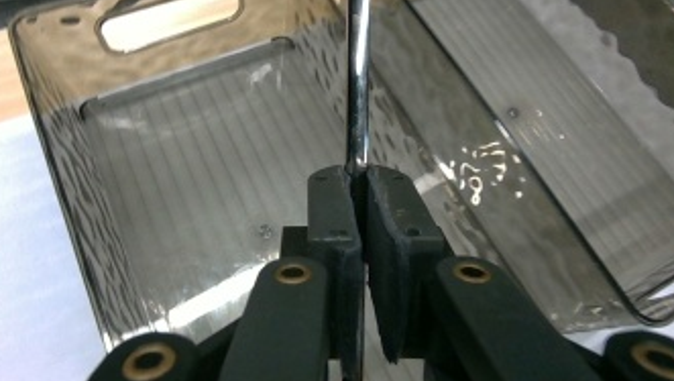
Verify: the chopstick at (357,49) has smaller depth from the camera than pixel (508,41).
yes

